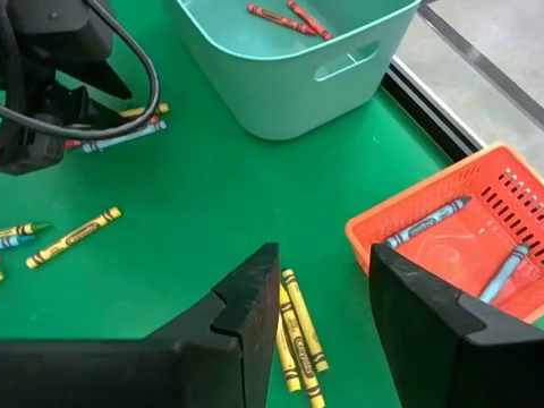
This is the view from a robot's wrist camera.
depth from camera for the orange tray at (481, 245)
No need to be exact.
Answer:
29 centimetres from the camera.
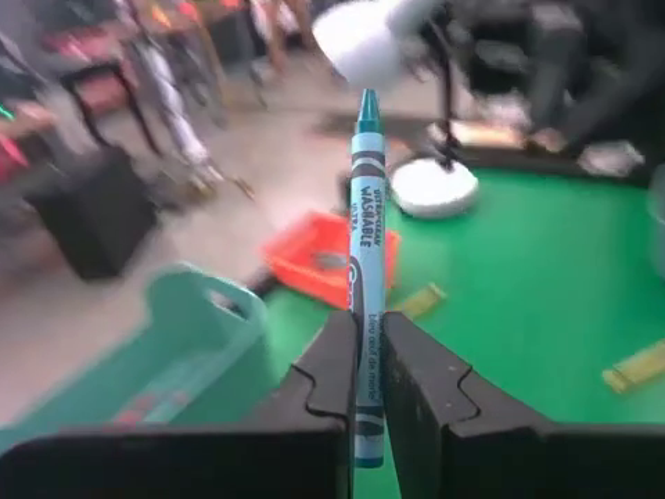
depth from camera for the spot at pixel (56, 28)
No need to be exact.
Answer:
271 centimetres from the camera.
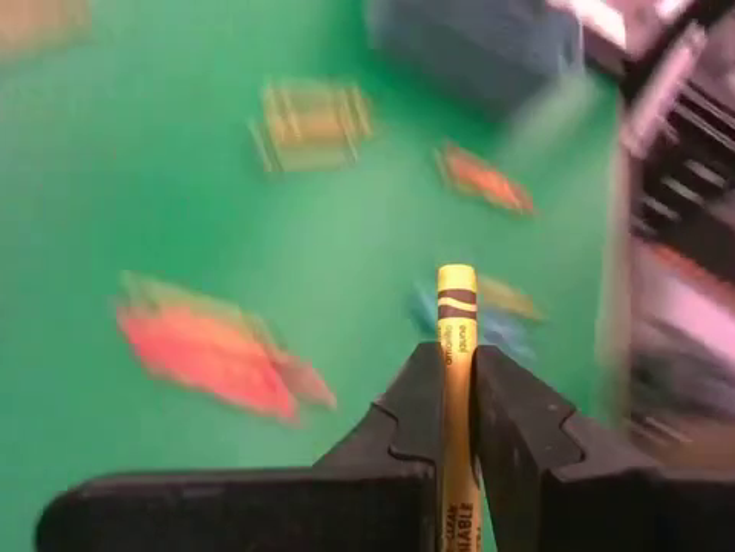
depth from camera for the yellow crayon at (455, 313)
No need to be exact.
Answer:
10 centimetres from the camera.
